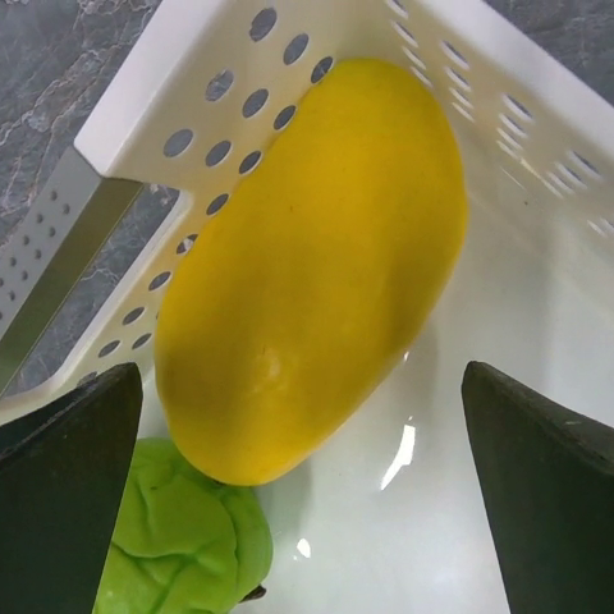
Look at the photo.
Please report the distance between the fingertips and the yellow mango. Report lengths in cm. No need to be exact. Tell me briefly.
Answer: Close to 3 centimetres.
